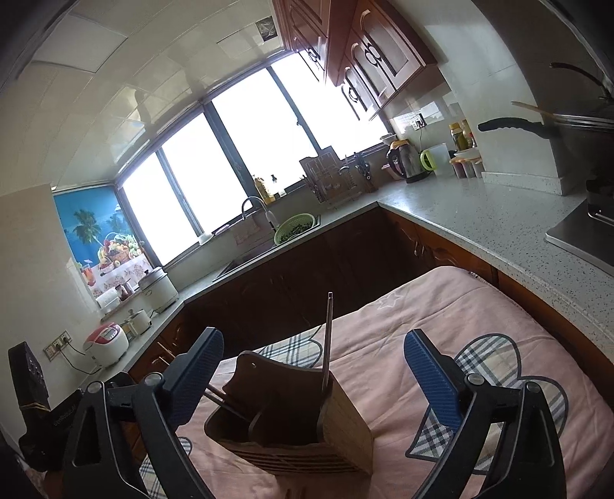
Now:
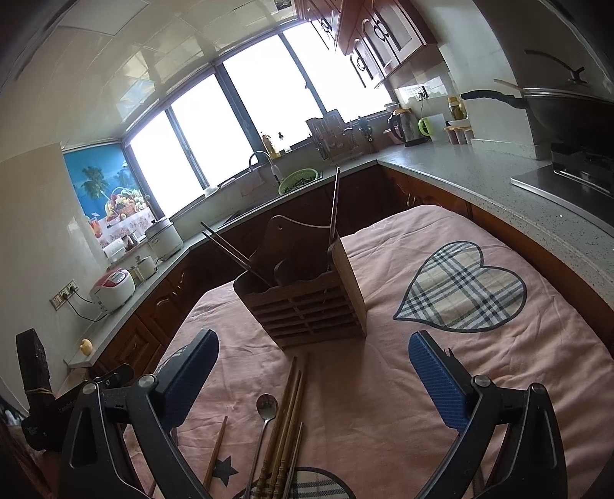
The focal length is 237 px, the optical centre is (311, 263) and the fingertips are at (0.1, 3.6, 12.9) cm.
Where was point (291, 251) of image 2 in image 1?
[272, 397]
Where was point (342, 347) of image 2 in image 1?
[343, 486]
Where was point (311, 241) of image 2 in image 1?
[299, 382]
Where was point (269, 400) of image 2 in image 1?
out of view
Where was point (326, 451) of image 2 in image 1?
out of view
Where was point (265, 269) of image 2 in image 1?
[245, 405]
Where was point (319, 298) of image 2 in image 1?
[309, 458]
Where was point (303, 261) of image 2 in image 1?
[289, 403]
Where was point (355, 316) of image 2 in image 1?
[357, 467]
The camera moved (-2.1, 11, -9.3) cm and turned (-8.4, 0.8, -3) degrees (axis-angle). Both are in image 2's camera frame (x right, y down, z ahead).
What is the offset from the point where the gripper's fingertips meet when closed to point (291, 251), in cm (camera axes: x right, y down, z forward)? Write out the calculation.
In image 1: (272, 397)
Lens distortion: too large to triangulate
Estimated depth ≈ 31.4 cm
Right of the camera = (x - centre x) * depth / focal length = (291 - 311) * 31.4 / 237 = -2.6 cm
Down from the camera = (y - centre y) * depth / focal length = (251 - 263) * 31.4 / 237 = -1.6 cm
From the fingertips = (right, down, depth) - fingertips = (-2.6, -1.6, 31.4) - (0.1, 3.6, 12.9) = (-2.7, -5.2, 18.5) cm
Between the fingers? no
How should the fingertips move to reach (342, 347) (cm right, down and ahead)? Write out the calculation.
In image 1: (343, 486)
Lens distortion: too large to triangulate
Estimated depth ≈ 29.8 cm
Right of the camera ≈ 4.2 cm
Down from the camera ≈ 11.1 cm
From the fingertips = (right, down, depth) - fingertips = (4.2, 11.1, 29.8) - (0.1, 3.6, 12.9) = (4.1, 7.5, 16.9) cm
Between the fingers? no
